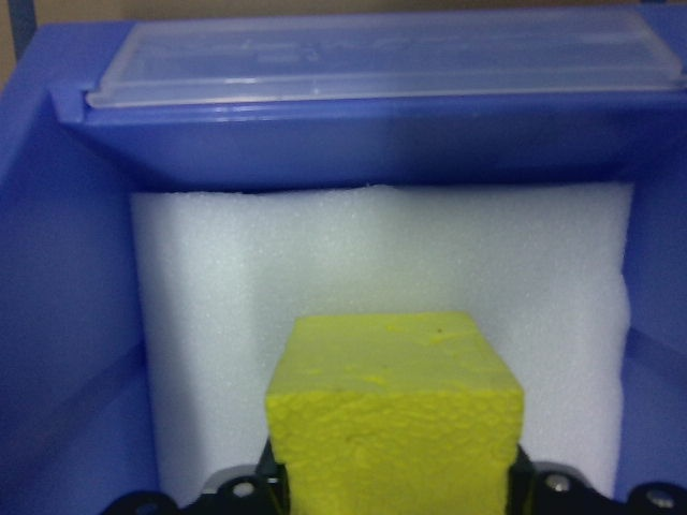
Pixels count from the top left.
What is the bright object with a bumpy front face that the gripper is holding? It is a yellow block that looks like it is made of foam.
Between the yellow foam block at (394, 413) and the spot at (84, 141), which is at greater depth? the spot at (84, 141)
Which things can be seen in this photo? A yellow foam block, black gripper fingers, a blue plastic bin with a clear plastic strip on its rim, and a white foam sheet are in view.
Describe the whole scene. A black gripper holds a yellow foam block over a blue plastic bin. The bottom of the bin is lined with a white foam sheet, and a clear plastic strip sits along its far rim. A bit of a tan surface shows beyond the bin.
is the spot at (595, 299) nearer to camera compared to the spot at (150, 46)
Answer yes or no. no
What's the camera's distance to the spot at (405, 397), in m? ~0.111m
